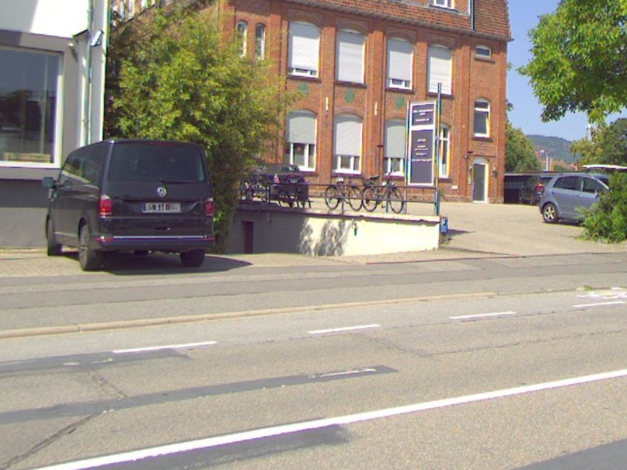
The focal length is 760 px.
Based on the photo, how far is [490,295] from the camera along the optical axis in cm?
1132

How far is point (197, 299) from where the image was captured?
1017 cm

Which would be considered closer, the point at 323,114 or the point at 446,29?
the point at 323,114

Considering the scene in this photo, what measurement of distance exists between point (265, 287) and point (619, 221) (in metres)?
10.6

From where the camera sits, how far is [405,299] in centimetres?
1075

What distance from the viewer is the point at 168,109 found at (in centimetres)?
1658

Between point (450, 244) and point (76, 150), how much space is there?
8.58 meters

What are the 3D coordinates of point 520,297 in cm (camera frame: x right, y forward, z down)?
(308, 1127, 88)

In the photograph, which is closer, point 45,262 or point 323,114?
point 45,262

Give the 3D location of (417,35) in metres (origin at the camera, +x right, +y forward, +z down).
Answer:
(5.41, 38.75, -9.93)

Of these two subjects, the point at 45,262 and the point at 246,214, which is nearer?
the point at 45,262

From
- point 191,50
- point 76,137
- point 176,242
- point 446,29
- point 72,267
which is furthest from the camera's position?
point 446,29

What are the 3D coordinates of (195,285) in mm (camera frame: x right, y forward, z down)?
(-1688, 11217, 687)

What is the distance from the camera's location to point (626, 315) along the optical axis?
31.1ft

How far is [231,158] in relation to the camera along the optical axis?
17.8 meters

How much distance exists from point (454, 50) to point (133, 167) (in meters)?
31.4

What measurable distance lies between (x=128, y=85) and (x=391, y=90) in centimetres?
2347

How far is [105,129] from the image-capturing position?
727 inches

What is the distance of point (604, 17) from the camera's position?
2053 cm

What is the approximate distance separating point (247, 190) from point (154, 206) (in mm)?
13787

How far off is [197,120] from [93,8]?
10.1 ft

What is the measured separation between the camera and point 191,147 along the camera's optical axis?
56.0 ft

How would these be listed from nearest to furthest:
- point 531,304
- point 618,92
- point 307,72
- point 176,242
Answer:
point 531,304 < point 176,242 < point 618,92 < point 307,72
